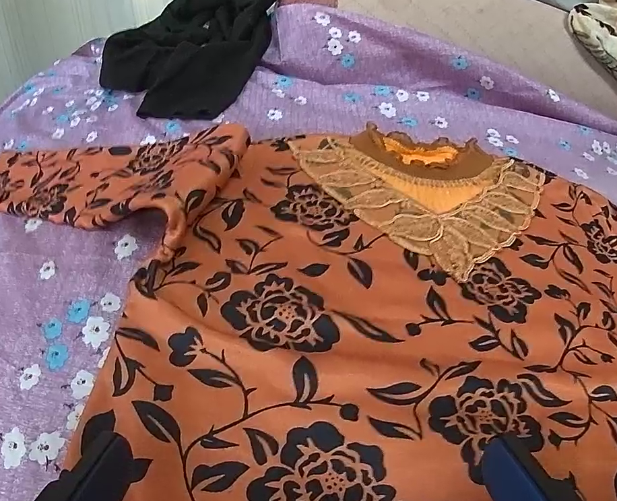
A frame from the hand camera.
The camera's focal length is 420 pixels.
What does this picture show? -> An orange top with a black floral pattern and a lacy collar is spread out on a purple flowered cloth, with a crumpled black cloth lying behind it.
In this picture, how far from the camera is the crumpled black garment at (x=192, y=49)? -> 53.2 cm.
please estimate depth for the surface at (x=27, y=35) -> 83.3 cm.
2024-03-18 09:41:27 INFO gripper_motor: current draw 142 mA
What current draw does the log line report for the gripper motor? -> The gripper motor's current draw is 142 mA.
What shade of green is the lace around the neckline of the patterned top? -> It isn't green; it's golden tan.
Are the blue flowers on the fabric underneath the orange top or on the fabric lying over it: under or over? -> Under
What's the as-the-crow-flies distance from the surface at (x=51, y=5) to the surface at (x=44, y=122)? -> 57.8 cm.
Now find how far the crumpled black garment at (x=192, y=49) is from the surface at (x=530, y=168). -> 47.1 cm.
